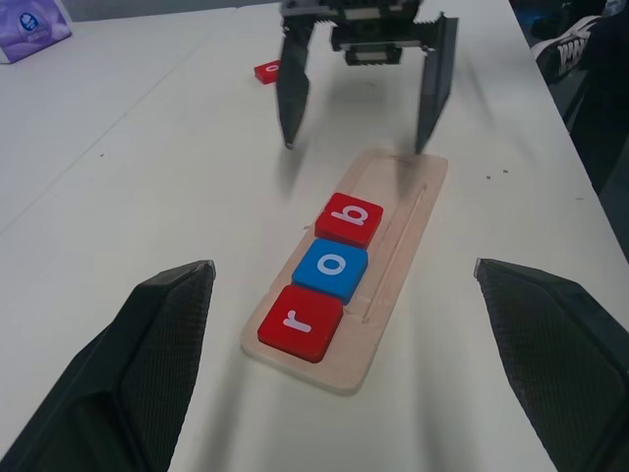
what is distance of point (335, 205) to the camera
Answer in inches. roughly 9.3 inches
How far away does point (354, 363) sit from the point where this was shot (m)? roughly 0.183 meters
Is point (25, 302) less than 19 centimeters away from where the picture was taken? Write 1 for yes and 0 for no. 0
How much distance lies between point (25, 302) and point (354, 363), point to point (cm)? roughly 20.9 centimeters
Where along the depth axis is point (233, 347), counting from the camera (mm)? roughly 197 millimeters
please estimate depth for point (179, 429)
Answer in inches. roughly 3.1 inches
